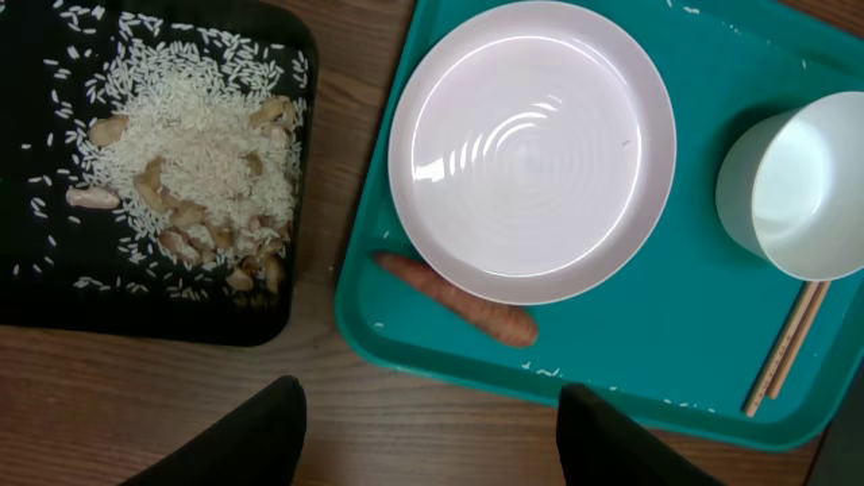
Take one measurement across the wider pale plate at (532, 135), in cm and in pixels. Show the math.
True size ≈ 18.8 cm
Opposite edges: (389, 153), (675, 153)
Size in pixels = 675 - 389 = 286 px
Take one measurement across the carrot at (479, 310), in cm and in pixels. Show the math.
True size ≈ 11.6 cm
Opposite edges: (380, 265), (537, 337)
Size in pixels = √((537 - 380)² + (337 - 265)²) = 173 px
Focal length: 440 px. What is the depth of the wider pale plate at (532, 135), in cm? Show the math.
Depth = focal length × true size / size in pixels = 440 × 18.8 / 286 = 28.9 cm
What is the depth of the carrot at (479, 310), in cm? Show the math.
Depth = focal length × true size / size in pixels = 440 × 11.6 / 173 = 29.5 cm
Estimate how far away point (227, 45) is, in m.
0.256
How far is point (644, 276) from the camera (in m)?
0.323
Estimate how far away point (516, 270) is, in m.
0.302
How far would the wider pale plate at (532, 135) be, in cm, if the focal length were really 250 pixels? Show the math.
Depth = focal length × true size / size in pixels = 250 × 18.8 / 286 = 16.4 cm
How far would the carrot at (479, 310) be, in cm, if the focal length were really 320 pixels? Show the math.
Depth = focal length × true size / size in pixels = 320 × 11.6 / 173 = 21.5 cm
